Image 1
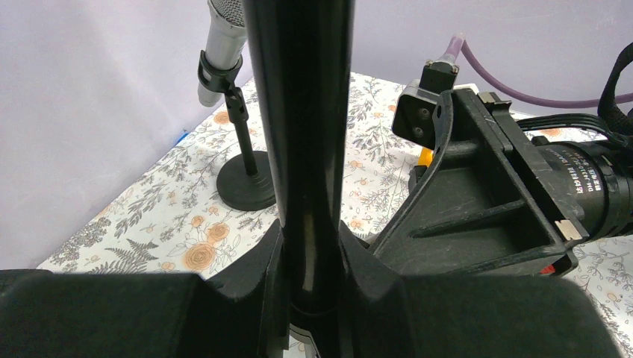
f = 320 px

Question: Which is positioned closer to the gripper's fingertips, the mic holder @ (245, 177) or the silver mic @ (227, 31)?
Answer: The silver mic

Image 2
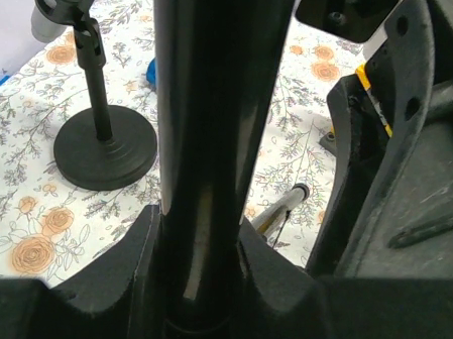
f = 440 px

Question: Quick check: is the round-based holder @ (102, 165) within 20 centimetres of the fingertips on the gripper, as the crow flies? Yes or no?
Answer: No

